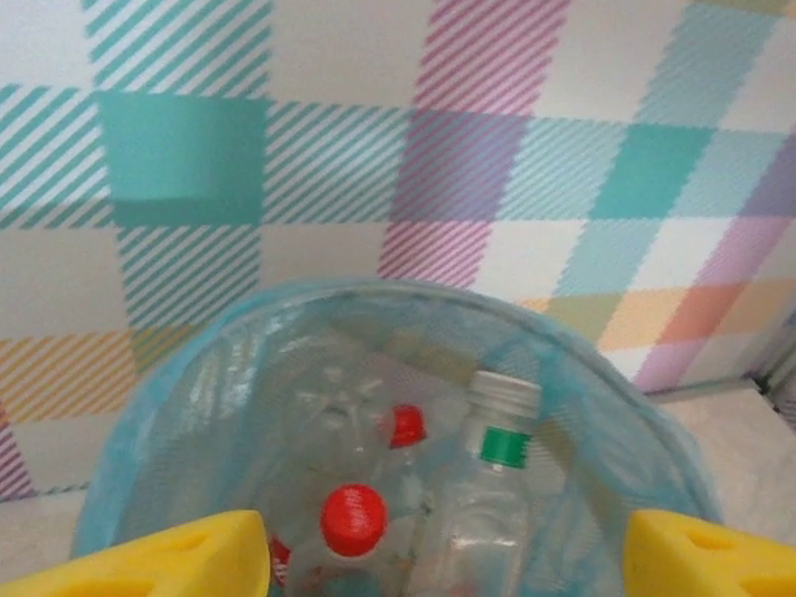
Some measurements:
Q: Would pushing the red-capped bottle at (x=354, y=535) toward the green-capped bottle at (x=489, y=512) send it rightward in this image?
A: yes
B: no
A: A
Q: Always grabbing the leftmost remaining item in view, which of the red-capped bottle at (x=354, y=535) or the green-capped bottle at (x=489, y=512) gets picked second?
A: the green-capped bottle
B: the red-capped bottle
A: A
